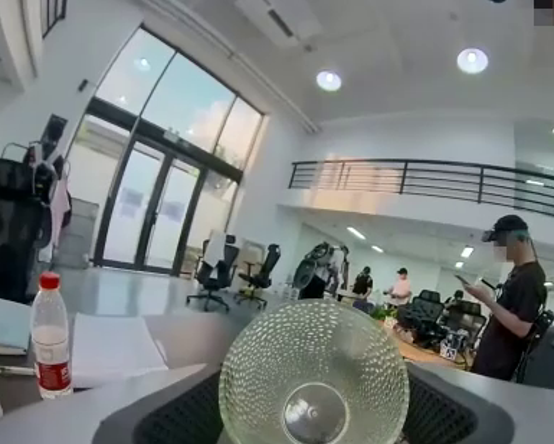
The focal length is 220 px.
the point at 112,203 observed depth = 338 cm
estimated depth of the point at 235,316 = 296 cm
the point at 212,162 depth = 460 cm
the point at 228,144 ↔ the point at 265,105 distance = 130 cm
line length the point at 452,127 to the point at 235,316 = 536 cm
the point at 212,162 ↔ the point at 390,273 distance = 496 cm
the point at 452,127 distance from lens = 351 cm
